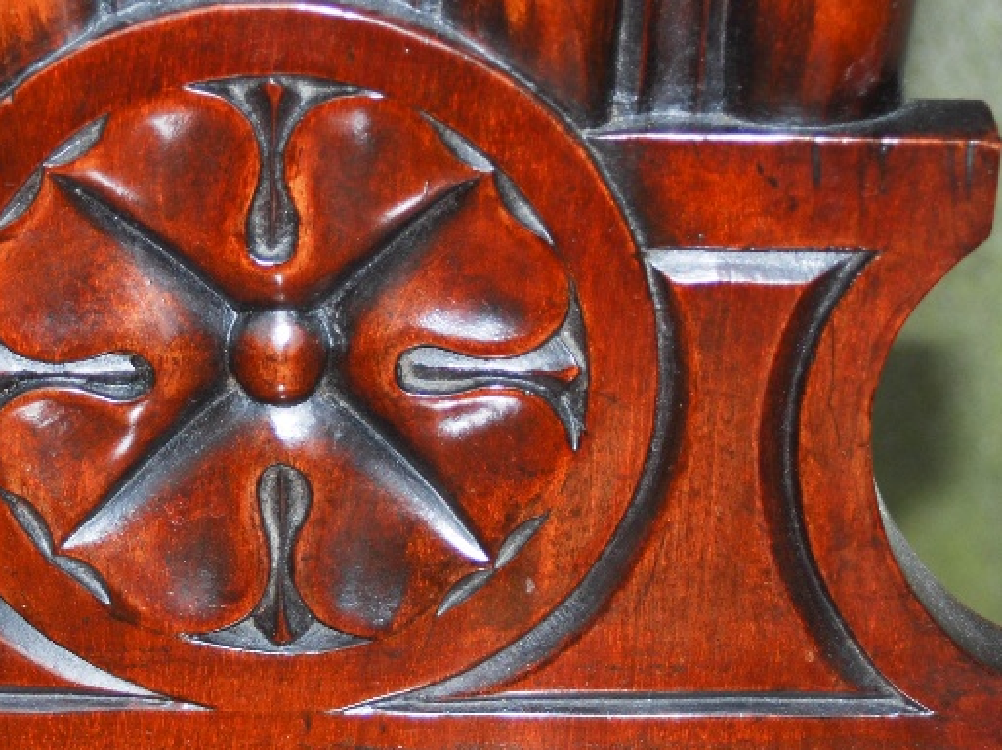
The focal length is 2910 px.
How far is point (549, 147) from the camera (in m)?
0.548
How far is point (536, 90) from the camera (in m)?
0.547
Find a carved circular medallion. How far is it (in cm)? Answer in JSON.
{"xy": [278, 358], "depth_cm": 56.5}
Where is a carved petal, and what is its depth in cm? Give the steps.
Location: (473, 325)
Edge pixels: (465, 196), (493, 543)
Size in the image = sqrt((493 - 465)^2 + (543 - 196)^2) = 348 px
Real size ≈ 6.8 cm
Distance = focal length * real size / size in the image = 2910 * 6.8 / 348 = 56.9 cm
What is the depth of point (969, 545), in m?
0.910
